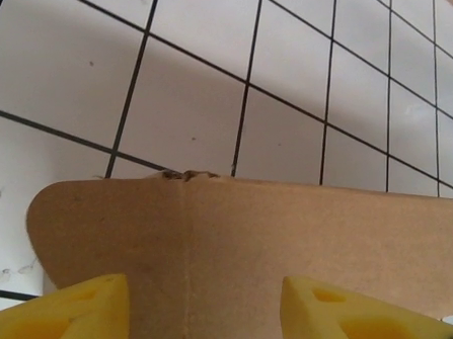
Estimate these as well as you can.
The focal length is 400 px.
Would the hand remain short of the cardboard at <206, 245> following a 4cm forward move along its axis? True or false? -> False
